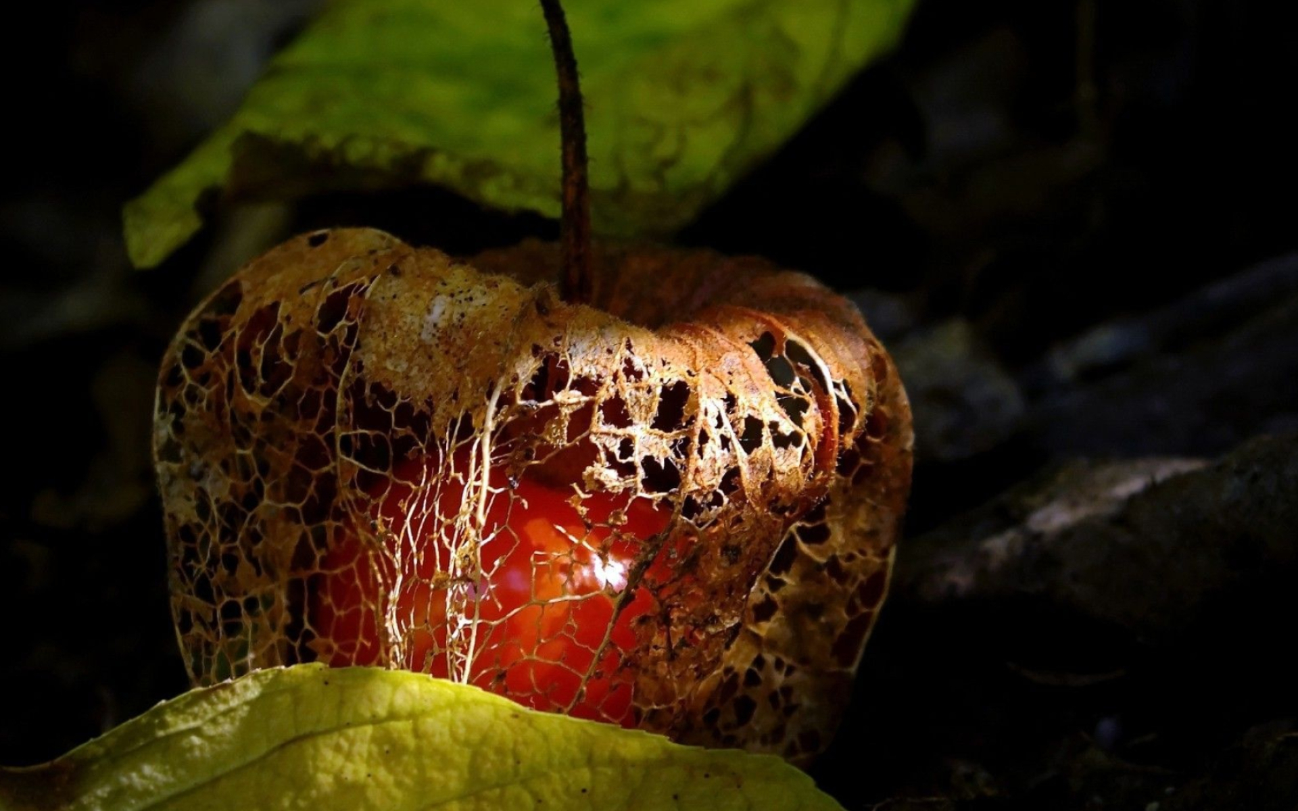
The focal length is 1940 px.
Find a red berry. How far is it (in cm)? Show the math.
Pixel: (510, 592)
Edge pixels: (324, 566), (648, 610)
Span in pixels = sqrt((648 - 324)^2 + (610 - 566)^2) = 327 px
Actual span ≈ 1.7 cm
Depth = focal length * actual span / span in pixels = 1940 * 1.7 / 327 = 10.1 cm
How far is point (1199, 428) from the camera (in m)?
0.138
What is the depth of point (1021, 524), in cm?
12.3
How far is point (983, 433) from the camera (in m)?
0.137
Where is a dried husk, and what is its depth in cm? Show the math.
Pixel: (560, 417)
Edge pixels: (160, 411), (902, 510)
Span in pixels = sqrt((902 - 160)^2 + (510 - 411)^2) = 749 px
Actual span ≈ 4.0 cm
Depth = focal length * actual span / span in pixels = 1940 * 4.0 / 749 = 10.4 cm
